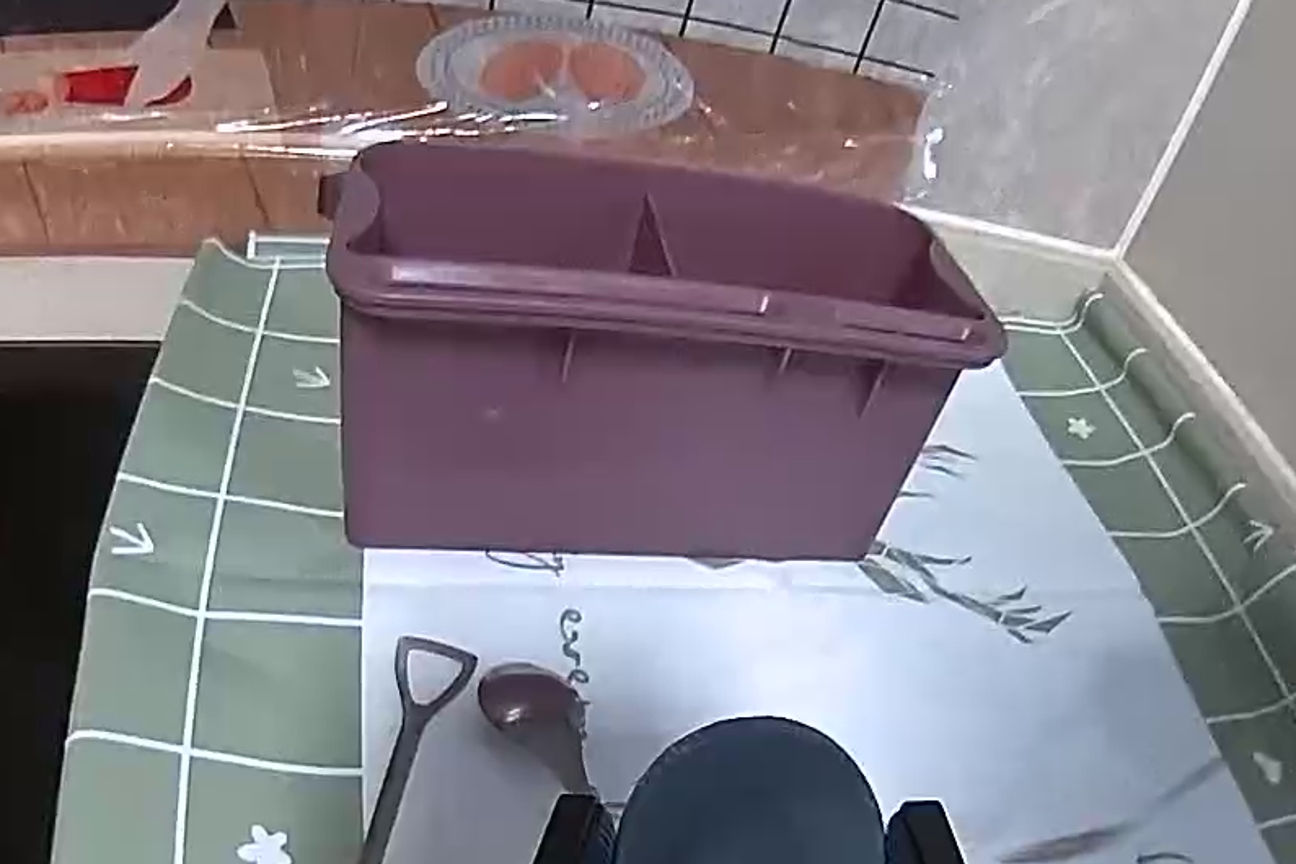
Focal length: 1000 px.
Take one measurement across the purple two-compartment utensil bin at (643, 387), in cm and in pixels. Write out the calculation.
Actual size ≈ 13.1 cm
Edge pixels: (656, 556), (670, 165)
Size in pixels = sqrt((670 - 656)^2 + (556 - 165)^2) = 391 px
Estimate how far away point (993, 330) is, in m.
0.288
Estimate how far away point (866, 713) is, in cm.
31.4
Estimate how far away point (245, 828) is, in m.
0.225
